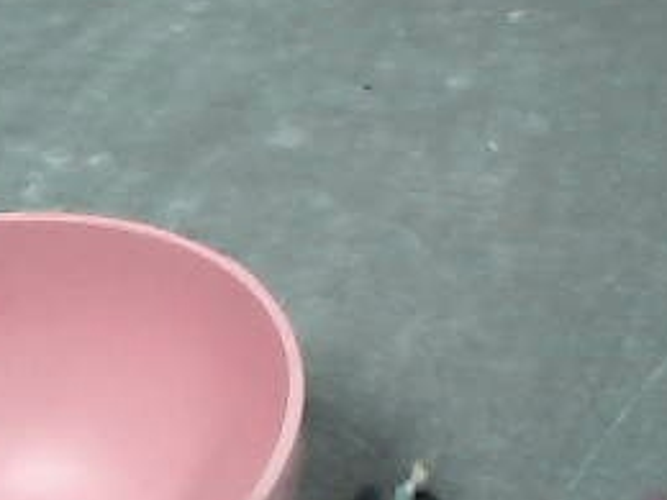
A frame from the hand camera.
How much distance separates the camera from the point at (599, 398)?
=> I'd estimate 32.8 centimetres.
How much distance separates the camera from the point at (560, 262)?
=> I'd estimate 38.7 centimetres.
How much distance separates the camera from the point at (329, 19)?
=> I'd estimate 58.8 centimetres.
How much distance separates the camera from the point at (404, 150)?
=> I'd estimate 46.3 centimetres.
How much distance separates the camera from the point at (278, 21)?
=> I'd estimate 58.8 centimetres.
